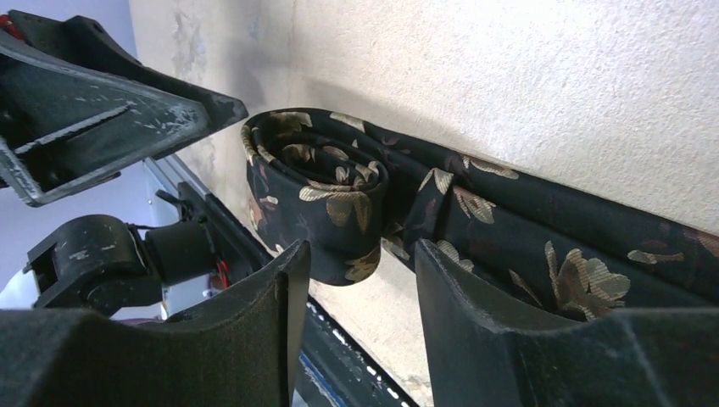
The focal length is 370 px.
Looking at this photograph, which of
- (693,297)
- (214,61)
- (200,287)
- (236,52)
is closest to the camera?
(693,297)

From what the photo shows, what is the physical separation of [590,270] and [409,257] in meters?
0.082

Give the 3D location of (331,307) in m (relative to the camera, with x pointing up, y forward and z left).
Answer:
(-0.072, 0.274, 0.026)

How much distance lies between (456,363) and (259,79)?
24.8 centimetres

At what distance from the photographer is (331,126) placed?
7.86 inches

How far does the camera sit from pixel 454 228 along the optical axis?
5.99 inches

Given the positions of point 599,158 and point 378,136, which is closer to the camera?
point 599,158

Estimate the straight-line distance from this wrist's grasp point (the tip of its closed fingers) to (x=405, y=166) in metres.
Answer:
0.044

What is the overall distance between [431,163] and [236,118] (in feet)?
0.526

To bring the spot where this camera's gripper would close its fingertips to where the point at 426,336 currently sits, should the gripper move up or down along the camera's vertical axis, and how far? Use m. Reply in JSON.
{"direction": "down", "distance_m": 0.027}

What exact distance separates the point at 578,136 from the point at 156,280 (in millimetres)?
355

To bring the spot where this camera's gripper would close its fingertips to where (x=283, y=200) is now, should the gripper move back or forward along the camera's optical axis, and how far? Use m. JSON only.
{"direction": "forward", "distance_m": 0.020}

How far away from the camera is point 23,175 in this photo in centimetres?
15.9

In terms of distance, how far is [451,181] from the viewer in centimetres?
15.0

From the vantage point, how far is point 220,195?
39.4 centimetres

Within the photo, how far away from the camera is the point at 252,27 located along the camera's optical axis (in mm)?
259

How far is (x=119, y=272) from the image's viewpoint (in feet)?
1.038

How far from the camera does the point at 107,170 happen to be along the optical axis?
0.172 metres

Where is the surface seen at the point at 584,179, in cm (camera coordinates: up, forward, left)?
(1.0, 12.3, -7.4)

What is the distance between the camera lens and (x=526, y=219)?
13.1 cm

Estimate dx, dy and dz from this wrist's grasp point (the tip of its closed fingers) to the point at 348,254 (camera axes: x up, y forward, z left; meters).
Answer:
(-0.005, 0.014, 0.006)

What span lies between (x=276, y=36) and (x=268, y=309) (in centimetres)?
20.8

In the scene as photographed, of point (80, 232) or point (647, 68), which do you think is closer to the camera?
point (647, 68)

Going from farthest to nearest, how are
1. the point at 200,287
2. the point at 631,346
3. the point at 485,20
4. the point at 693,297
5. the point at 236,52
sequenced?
the point at 200,287
the point at 236,52
the point at 485,20
the point at 693,297
the point at 631,346

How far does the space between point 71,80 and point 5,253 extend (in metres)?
0.543

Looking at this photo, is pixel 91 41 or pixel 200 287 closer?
pixel 91 41

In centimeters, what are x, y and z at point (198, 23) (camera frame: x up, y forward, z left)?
(16.6, 32.5, 14.9)
